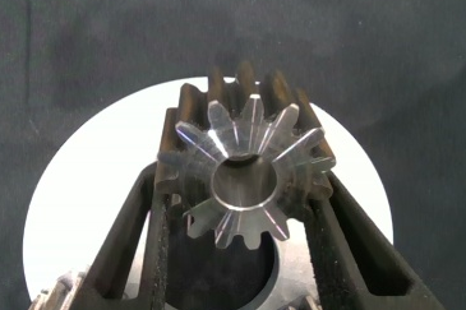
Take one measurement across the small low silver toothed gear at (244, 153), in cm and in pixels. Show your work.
Actual size ≈ 3.6 cm
Opposite edges: (225, 107), (279, 239)
Size in pixels = √((279 - 225)² + (239 - 107)²) = 143 px
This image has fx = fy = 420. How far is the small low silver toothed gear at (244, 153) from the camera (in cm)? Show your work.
Distance from the camera = focal length × actual size / size in pixels = 420 × 3.6 / 143 = 10.6 cm
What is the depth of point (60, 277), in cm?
15.3
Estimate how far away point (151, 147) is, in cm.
13.9
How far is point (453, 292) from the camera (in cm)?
17.0
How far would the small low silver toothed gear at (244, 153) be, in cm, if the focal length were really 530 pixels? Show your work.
Distance from the camera = focal length × actual size / size in pixels = 530 × 3.6 / 143 = 13.3 cm
